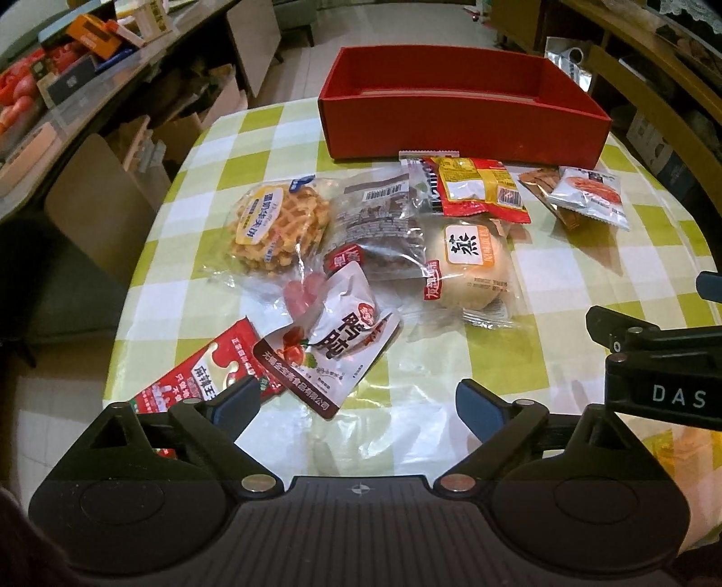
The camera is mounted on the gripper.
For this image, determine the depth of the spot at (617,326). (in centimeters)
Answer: 11.9
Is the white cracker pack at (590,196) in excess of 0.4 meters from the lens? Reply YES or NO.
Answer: NO
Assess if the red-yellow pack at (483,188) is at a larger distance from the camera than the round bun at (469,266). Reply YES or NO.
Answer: YES
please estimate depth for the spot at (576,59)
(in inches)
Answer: 23.7
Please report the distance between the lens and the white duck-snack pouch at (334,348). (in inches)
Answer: 8.1
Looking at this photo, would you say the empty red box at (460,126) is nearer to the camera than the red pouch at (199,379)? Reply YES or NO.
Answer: NO
